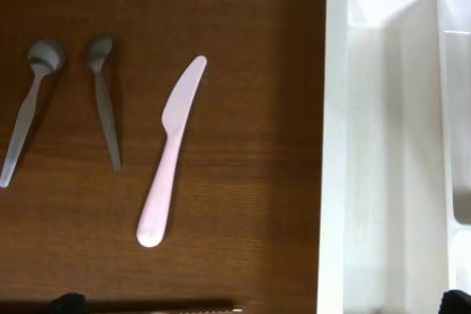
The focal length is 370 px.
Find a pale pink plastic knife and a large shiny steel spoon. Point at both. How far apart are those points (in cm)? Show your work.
Pale pink plastic knife: at (153, 222), depth ≈ 29.9 cm
Large shiny steel spoon: at (46, 56), depth ≈ 32.3 cm
Gap across the image ≈ 17.7 cm
Depth gap = 32.3 - 29.9 = 2.4 cm
Distance = √(gap across the image² + depth gap²) = √(17.7² + 2.4²) = 17.9 cm
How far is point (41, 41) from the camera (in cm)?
33.0
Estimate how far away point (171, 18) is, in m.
0.34
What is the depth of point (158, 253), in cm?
29.8
